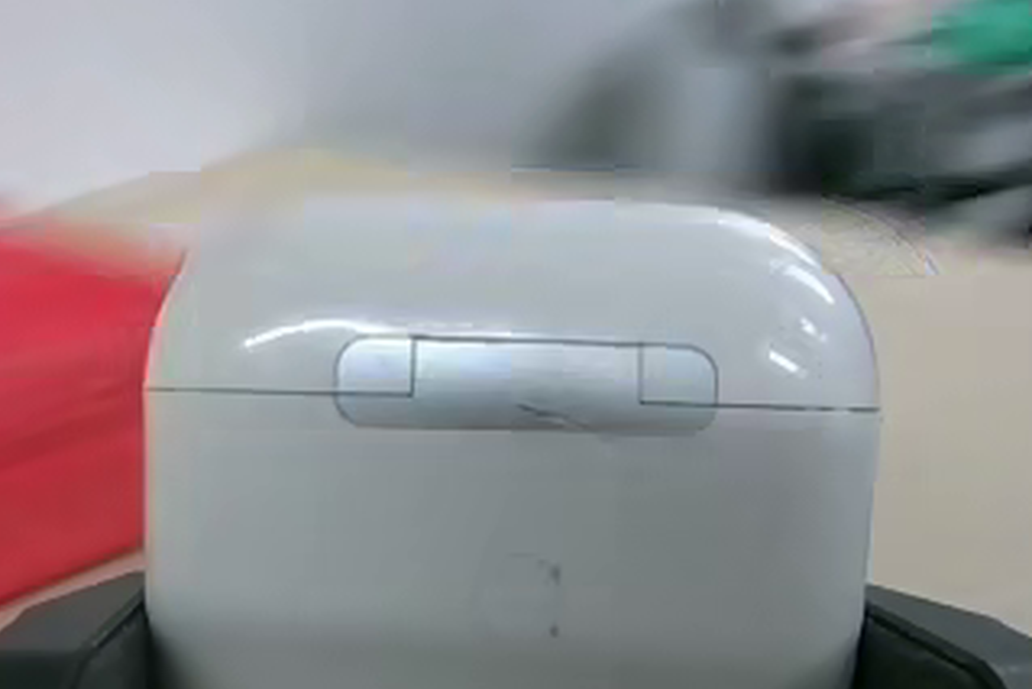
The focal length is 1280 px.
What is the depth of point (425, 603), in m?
0.086
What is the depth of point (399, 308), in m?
0.086
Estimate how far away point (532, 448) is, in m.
0.084
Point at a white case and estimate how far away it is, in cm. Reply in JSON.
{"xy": [512, 477], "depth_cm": 8.4}
